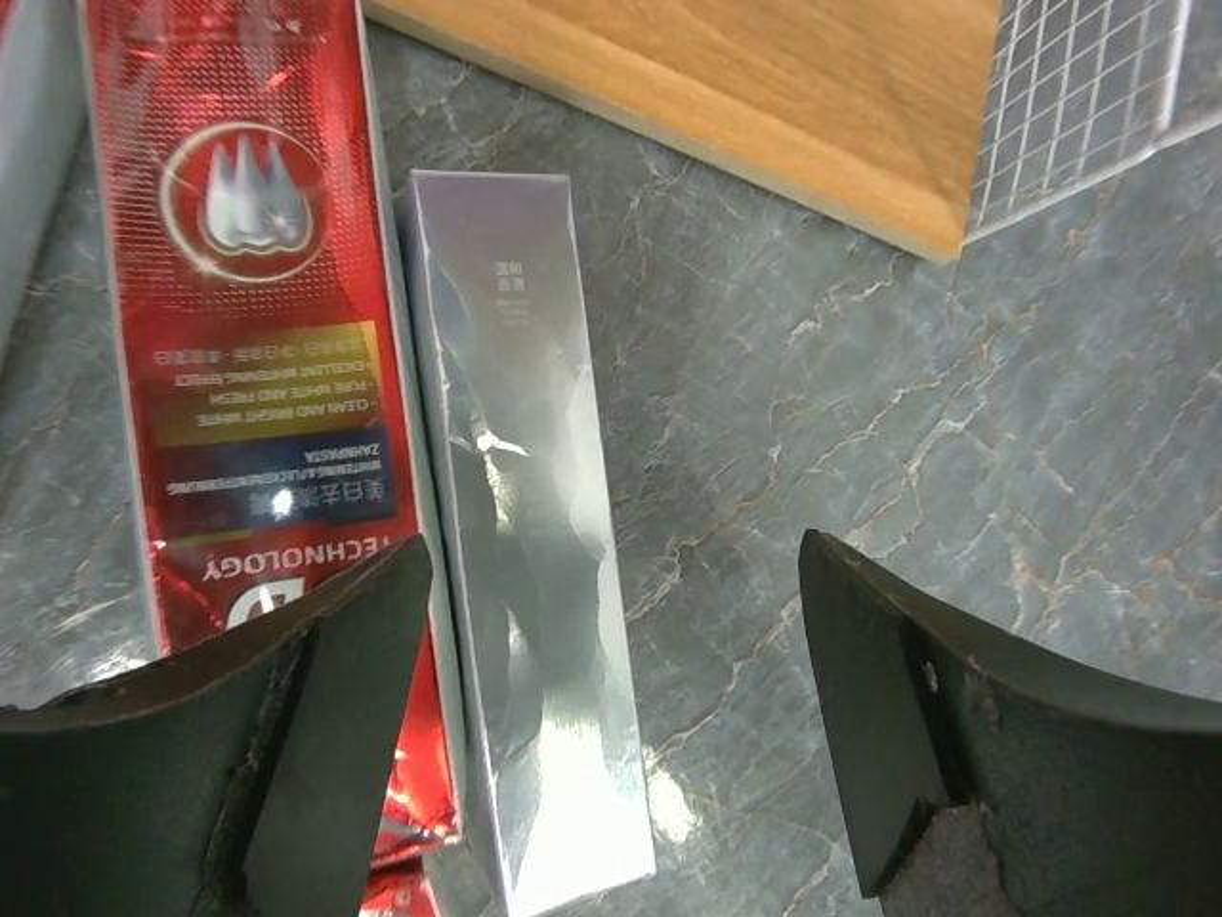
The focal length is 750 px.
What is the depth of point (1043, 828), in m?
0.064
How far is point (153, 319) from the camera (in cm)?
15.3
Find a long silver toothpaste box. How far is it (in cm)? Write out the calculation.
Location: (499, 306)
Endpoints: (445, 547), (612, 526)
Apparent size = √((612 - 445)² + (547 - 526)²) = 168 px
Physical size ≈ 3.8 cm
Distance from the camera = focal length · physical size / apparent size = 750 · 3.8 / 168 = 17.0 cm
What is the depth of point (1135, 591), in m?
0.292
